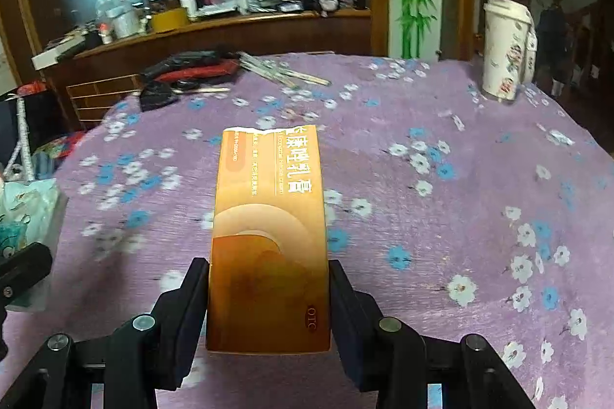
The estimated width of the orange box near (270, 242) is 1.8 inches.
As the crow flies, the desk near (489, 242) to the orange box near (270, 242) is 8.1 inches.
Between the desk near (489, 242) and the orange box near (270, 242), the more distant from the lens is the desk.
